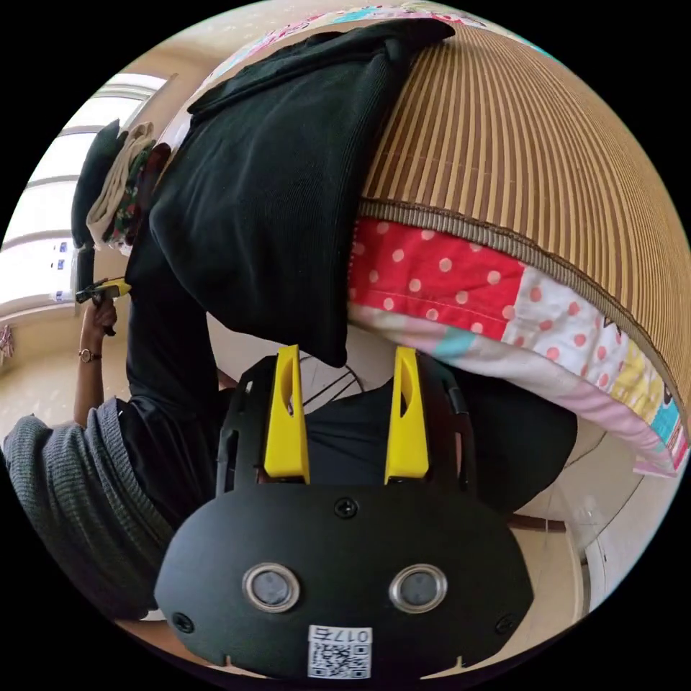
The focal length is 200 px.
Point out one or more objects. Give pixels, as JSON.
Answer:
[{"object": "black long sleeve", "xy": [267, 209]}]

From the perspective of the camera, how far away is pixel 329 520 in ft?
0.136
